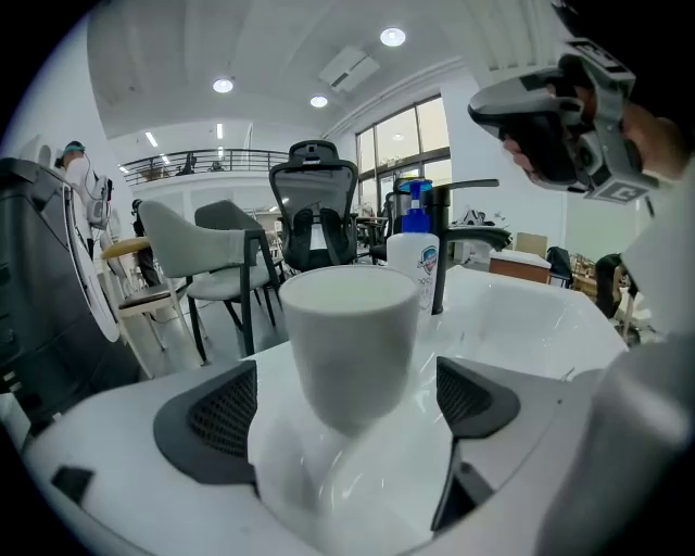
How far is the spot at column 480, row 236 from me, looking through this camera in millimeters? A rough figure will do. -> 165 mm
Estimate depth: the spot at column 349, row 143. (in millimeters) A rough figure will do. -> 4808 mm
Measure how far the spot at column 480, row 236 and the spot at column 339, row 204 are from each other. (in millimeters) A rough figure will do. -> 927 mm
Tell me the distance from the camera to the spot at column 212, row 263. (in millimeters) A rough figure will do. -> 432 mm
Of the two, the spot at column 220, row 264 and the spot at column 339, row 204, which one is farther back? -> the spot at column 339, row 204
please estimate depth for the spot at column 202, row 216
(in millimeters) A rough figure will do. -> 681 mm
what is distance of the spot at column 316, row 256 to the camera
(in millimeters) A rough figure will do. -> 985 mm
